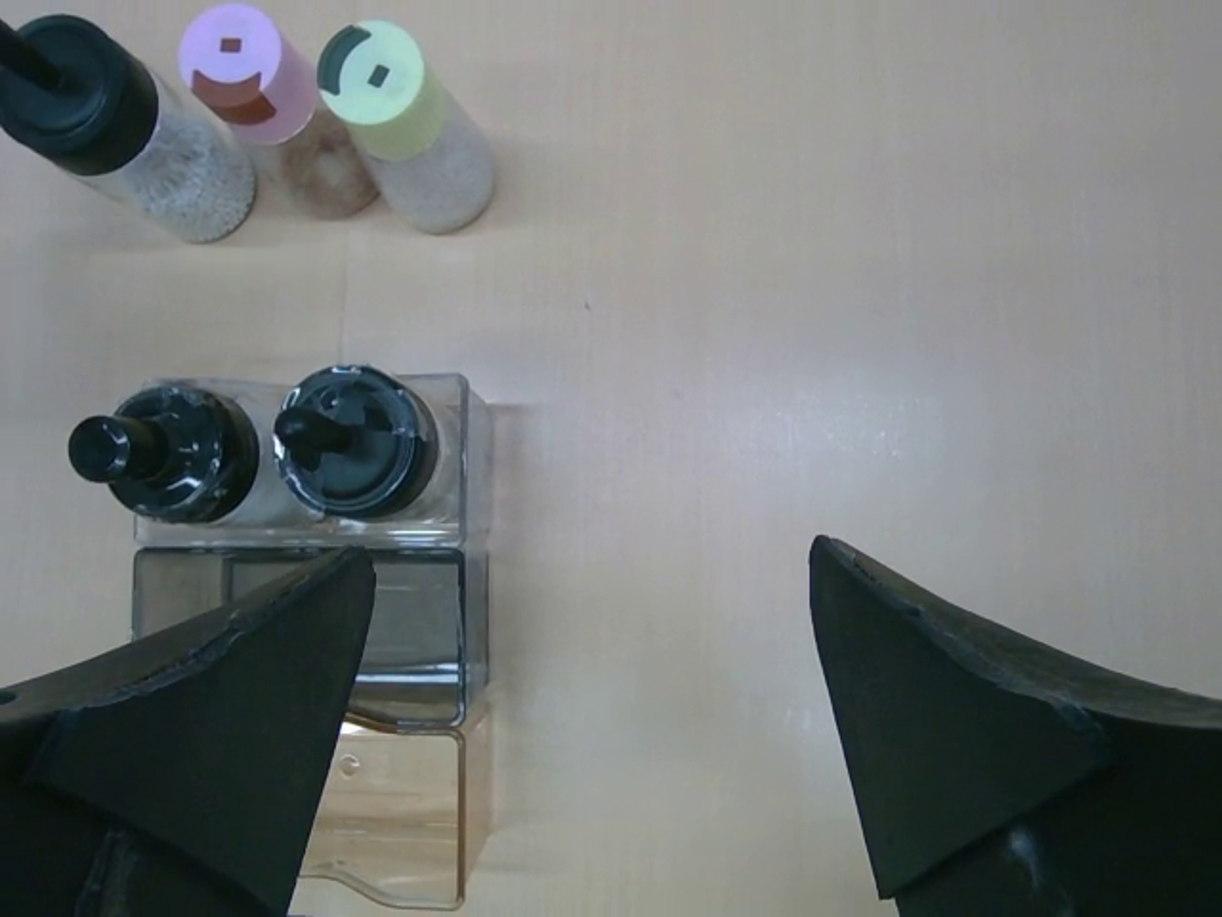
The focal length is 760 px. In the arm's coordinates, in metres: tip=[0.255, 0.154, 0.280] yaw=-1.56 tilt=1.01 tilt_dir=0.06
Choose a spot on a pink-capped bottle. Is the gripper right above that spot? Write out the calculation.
Pink-capped bottle: pixel (239, 65)
Where the gripper would land: (645, 565)
Error right in the picture ≈ -0.164 m
Error up in the picture ≈ 0.214 m
Picture right, in the arm's axes = (cos(yaw), sin(yaw)) = (cos(-1.56), sin(-1.56)) = (0.011, -1.000)
Picture up, in the arm's axes = (-sin(yaw), cos(yaw)) = (1.000, 0.011)
Move = error right · picture right + error up · picture up = -0.164 · (0.011, -1.000) + 0.214 · (1.000, 0.011) = (0.212, 0.166) m
New position = tip + move = (0.255, 0.154) + (0.212, 0.166) = (0.467, 0.320) m
Distance to move = √(0.212² + 0.166²) = 0.269 m
Lined up (within 0.02 m)? 0.269 ≥ 0.02, so no
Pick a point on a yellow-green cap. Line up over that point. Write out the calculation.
Yellow-green cap: pixel (379, 86)
Where the gripper would land: (645, 565)
Error right in the picture ≈ -0.103 m
Error up in the picture ≈ 0.200 m
Picture right, in the arm's axes = (cos(yaw), sin(yaw)) = (cos(-1.56), sin(-1.56)) = (0.011, -1.000)
Picture up, in the arm's axes = (-sin(yaw), cos(yaw)) = (1.000, 0.011)
Move = error right · picture right + error up · picture up = -0.103 · (0.011, -1.000) + 0.200 · (1.000, 0.011) = (0.199, 0.105) m
New position = tip + move = (0.255, 0.154) + (0.199, 0.105) = (0.454, 0.259) m
Distance to move = √(0.199² + 0.105²) = 0.225 m
Lined up before moving (within 0.02 m)? 0.225 ≥ 0.02, so no
